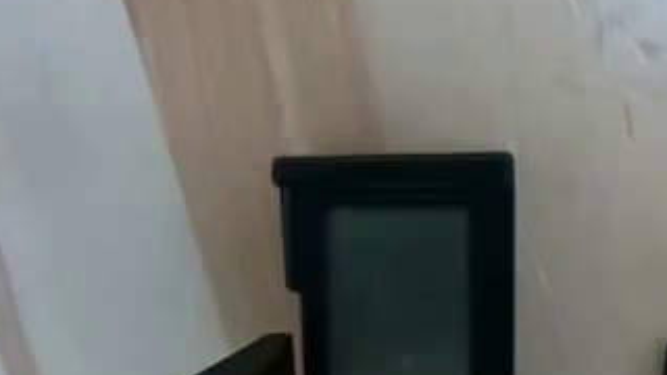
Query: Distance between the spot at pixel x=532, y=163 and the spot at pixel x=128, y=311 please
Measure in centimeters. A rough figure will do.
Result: Close to 8 centimeters.
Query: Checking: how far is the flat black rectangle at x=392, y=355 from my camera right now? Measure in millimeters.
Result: It's 106 millimeters away.
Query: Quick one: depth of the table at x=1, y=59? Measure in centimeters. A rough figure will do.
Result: Looks like 13 centimeters.
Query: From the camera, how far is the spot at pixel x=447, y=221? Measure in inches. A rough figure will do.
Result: I'd say 4 inches.
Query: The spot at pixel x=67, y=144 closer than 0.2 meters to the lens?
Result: yes
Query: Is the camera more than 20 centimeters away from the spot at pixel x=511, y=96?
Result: no
